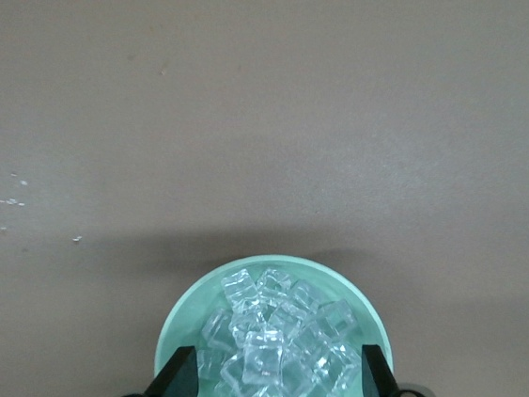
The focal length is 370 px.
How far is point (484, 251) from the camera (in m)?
0.254
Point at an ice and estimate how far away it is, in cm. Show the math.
Pixel: (216, 329)
Edge pixels: (202, 334), (228, 330)
Apparent span = sqrt((228 - 202)^2 + (334 - 330)^2) = 26 px
Actual span ≈ 1.7 cm
Distance from the camera = focal length * actual span / apparent span = 370 * 1.7 / 26 = 24.2 cm
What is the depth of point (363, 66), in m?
0.248
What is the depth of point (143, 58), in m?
0.248
